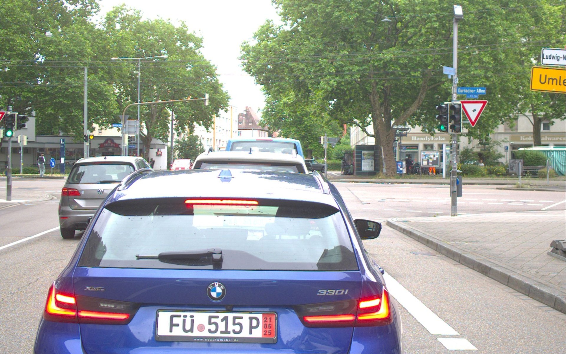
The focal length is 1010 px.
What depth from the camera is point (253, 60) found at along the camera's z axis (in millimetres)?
73936

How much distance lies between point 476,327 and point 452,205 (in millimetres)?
24501

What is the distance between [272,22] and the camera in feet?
252

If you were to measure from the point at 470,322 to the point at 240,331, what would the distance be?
18.7ft

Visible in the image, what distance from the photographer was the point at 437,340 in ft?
28.6

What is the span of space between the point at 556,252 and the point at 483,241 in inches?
103

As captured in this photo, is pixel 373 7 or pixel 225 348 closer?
pixel 225 348

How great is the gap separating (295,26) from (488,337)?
66.3 metres

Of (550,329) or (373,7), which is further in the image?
(373,7)

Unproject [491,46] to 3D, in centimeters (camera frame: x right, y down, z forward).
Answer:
(1416, -850, 6789)

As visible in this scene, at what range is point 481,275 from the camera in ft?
46.0

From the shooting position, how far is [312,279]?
4.39 metres

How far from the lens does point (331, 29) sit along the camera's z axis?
69.7 meters

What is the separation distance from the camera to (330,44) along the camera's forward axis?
68986 mm

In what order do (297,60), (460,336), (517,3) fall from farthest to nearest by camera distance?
(297,60) → (517,3) → (460,336)

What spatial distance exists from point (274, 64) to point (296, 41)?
3.37 meters

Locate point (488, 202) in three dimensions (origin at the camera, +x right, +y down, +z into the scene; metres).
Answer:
(7.21, 1.00, 35.19)

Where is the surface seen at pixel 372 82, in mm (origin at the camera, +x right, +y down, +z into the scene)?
(7179, -7053, 79248)

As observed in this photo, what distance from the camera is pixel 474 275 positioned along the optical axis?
14032 mm

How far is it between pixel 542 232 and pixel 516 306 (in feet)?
28.9

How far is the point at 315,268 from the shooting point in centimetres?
456

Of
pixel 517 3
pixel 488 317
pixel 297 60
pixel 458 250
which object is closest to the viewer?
pixel 488 317

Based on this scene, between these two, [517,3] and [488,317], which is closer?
[488,317]
